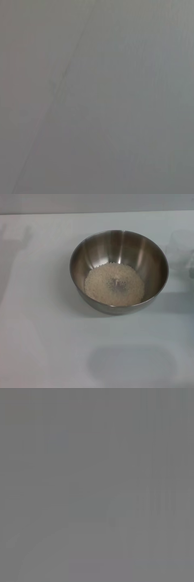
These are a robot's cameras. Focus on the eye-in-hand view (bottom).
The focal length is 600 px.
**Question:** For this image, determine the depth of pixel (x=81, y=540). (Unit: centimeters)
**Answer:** 36.6 centimeters.

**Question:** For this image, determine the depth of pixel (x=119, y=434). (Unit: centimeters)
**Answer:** 34.3 centimeters.

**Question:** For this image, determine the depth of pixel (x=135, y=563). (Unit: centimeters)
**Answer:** 36.5 centimeters.

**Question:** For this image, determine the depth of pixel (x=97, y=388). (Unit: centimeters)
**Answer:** 33.8 centimeters.

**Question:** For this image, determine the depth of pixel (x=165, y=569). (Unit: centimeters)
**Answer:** 36.3 centimeters.

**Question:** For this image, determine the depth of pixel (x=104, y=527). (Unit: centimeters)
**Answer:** 36.1 centimeters.

